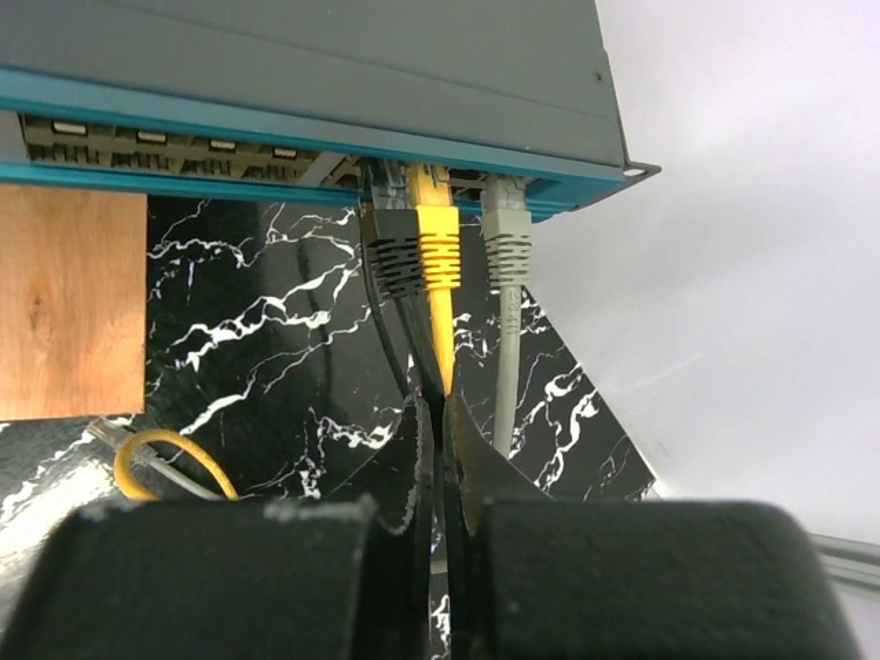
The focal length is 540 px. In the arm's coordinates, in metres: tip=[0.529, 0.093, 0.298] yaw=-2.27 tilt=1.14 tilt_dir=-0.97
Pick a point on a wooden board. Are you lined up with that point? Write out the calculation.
Wooden board: pixel (72, 244)
Spot straight below the gripper: (250, 429)
Gap right in the image ≈ -0.119 m
Gap up in the image ≈ 0.117 m
Image right, in the arm's axes = (cos(yaw), sin(yaw)) = (cos(-2.27), sin(-2.27)) = (-0.644, -0.765)
Image up, in the arm's axes = (-sin(yaw), cos(yaw)) = (0.765, -0.644)
Move = gap right * image right + gap up * image up = -0.119 * (-0.644, -0.765) + 0.117 * (0.765, -0.644) = (0.166, 0.016) m
Target = tip + move = (0.529, 0.093) + (0.166, 0.016) = (0.695, 0.109) m
Length of the move = sqrt(0.166^2 + 0.016^2) = 0.167 m
Lined up (within 0.02 m)? 0.167 >= 0.02, so no
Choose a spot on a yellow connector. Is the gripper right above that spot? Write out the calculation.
Yellow connector: pixel (429, 179)
Spot straight below the gripper: (250, 429)
Gap right in the image ≈ -0.007 m, ignoring height (the point only appears right of the landing spot because of the viewpoint)
Gap up in the image ≈ 0.062 m
Image right, in the arm's axes = (cos(yaw), sin(yaw)) = (cos(-2.27), sin(-2.27)) = (-0.644, -0.765)
Image up, in the arm's axes = (-sin(yaw), cos(yaw)) = (0.765, -0.644)
Move = gap right * image right + gap up * image up = -0.007 * (-0.644, -0.765) + 0.062 * (0.765, -0.644) = (0.052, -0.035) m
Target = tip + move = (0.529, 0.093) + (0.052, -0.035) = (0.581, 0.058) m
Length of the move = sqrt(0.052^2 + (-0.035)^2) = 0.063 m
Lined up (within 0.02 m)? 0.063 >= 0.02, so no
